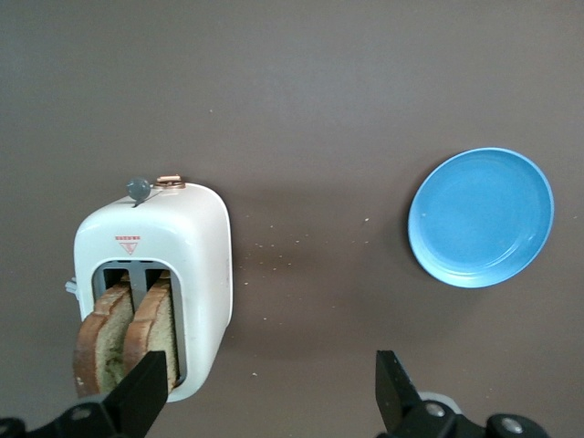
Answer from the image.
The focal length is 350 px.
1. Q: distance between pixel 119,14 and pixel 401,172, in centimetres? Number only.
41.4
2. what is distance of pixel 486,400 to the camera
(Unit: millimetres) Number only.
583
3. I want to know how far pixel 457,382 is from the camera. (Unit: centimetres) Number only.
57.5
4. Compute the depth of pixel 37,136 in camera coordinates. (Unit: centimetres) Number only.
46.9
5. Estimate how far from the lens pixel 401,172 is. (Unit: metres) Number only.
0.488
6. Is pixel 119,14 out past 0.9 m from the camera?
no
